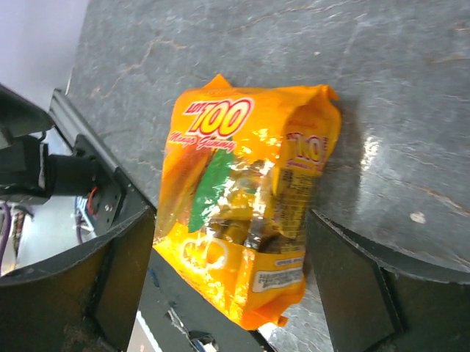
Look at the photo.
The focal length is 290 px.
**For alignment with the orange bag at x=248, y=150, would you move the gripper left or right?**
right

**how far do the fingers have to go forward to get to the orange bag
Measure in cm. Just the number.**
3.7

